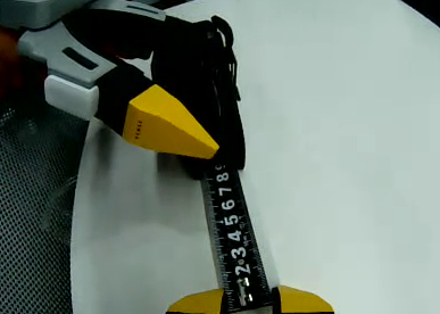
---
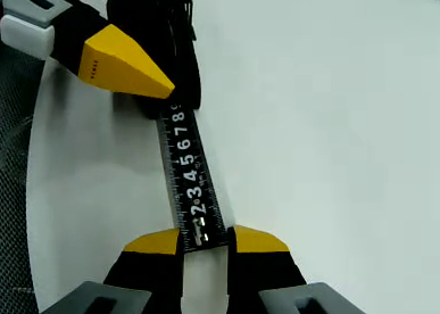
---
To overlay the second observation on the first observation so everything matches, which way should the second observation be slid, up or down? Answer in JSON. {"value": "down"}
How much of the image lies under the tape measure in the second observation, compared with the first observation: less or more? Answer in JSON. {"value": "more"}
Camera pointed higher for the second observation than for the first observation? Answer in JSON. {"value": "no"}
